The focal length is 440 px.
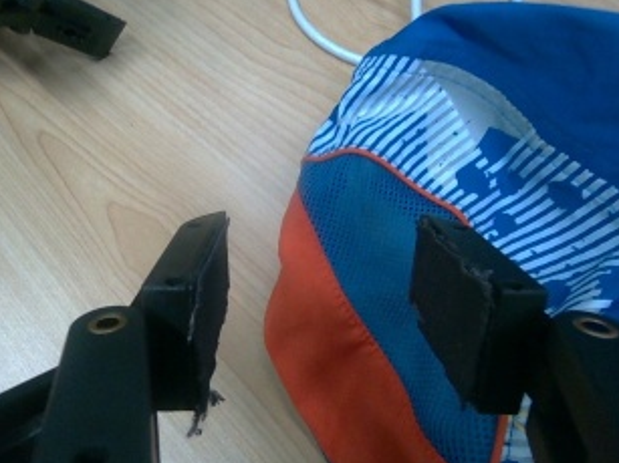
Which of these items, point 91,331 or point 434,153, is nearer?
point 91,331

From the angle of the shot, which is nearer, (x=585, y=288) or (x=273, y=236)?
(x=585, y=288)

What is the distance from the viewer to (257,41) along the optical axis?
244 mm

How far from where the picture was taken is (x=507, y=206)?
6.22 inches

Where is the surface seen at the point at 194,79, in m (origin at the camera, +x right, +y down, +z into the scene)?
(-0.061, -0.081, 0.229)

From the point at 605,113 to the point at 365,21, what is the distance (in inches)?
6.31

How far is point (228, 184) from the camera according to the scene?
20.0 centimetres

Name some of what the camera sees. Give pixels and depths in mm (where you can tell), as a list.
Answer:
- cap (559, 109): 138 mm
- ring (325, 37)

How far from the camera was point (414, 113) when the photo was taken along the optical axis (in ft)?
0.52

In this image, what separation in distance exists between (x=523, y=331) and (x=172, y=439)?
5.00 inches

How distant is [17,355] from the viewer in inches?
6.28

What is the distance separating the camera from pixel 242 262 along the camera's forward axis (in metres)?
0.18

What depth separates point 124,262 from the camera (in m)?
0.18

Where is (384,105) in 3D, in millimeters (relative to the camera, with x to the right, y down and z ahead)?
(27, -47, 165)

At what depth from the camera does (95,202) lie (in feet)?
0.63

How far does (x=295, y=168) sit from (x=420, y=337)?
9.8 cm

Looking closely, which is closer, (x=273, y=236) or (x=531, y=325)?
(x=531, y=325)

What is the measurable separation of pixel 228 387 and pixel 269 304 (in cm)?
3.4
